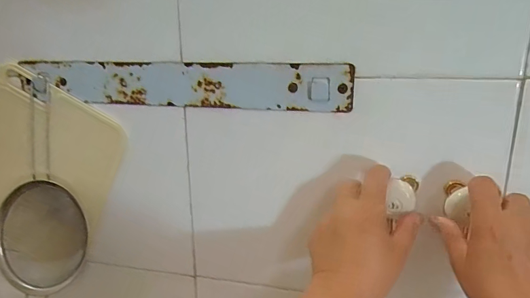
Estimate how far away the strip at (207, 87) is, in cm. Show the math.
Endpoints: (18, 64), (355, 71)
True span ≈ 37.0 cm
Apparent span = √((355 − 18)² + (71 − 64)²) = 337 px
Focal length ≈ 380 px
Distance = focal length × true span ÷ apparent span = 380 × 37.0 ÷ 337 = 41.7 cm
